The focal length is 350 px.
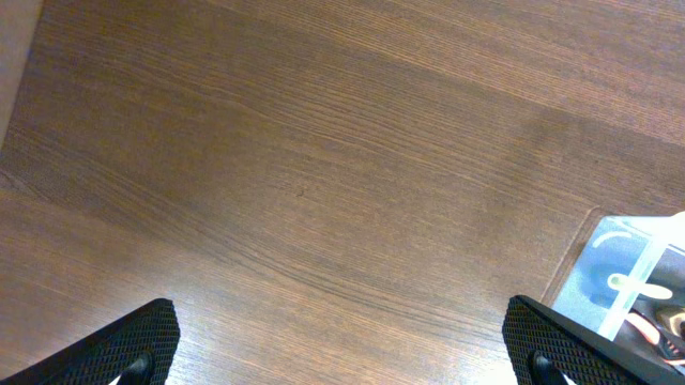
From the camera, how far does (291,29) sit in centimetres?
38.9

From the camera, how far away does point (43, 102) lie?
0.411 m

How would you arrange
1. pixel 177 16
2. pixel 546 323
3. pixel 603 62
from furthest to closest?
1. pixel 177 16
2. pixel 603 62
3. pixel 546 323

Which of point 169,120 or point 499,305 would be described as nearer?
point 499,305

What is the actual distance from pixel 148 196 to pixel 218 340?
18.6cm

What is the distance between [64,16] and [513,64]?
0.521 meters

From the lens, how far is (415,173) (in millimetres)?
379

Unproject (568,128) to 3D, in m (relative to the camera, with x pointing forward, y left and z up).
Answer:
(0.367, -0.240, 0.069)

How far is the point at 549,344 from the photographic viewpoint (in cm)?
7.6

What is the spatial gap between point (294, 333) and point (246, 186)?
0.174 metres

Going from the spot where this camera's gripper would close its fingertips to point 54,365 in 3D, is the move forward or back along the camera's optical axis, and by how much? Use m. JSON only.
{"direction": "back", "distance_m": 0.035}

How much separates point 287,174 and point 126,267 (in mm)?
220

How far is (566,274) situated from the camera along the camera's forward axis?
0.368 meters

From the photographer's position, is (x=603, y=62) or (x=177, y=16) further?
(x=177, y=16)

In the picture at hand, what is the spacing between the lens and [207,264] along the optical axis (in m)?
0.397

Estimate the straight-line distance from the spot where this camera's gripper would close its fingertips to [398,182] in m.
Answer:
0.296

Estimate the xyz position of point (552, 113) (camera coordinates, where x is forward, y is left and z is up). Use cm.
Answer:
(36.9, -22.4, 8.5)

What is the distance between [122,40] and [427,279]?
44.6cm

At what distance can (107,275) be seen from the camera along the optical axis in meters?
0.406

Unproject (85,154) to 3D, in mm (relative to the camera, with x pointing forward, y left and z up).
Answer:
(407, 306, 46)

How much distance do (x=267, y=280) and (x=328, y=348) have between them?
102mm

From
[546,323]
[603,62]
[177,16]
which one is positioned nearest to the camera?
[546,323]

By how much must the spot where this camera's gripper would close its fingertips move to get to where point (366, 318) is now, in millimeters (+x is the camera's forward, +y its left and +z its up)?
(289, -26, -104)

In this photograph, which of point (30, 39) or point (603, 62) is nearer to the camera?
point (603, 62)

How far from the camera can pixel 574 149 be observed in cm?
36.7

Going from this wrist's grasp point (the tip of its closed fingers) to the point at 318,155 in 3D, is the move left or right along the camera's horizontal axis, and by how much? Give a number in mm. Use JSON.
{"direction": "left", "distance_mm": 27}

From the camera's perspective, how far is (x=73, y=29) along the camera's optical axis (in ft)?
1.340
